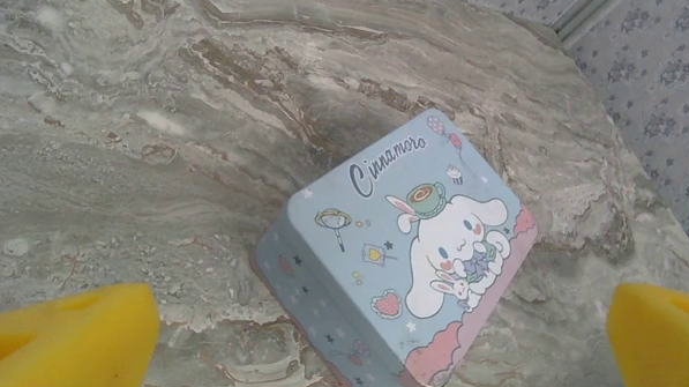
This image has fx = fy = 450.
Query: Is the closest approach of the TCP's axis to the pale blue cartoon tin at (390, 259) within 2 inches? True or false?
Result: false
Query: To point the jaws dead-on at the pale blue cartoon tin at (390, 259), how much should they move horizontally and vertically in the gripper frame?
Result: Go 0.2 inches to the right and 4.0 inches down.
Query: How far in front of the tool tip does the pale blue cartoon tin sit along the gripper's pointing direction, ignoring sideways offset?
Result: 5.4 inches along the approach axis.
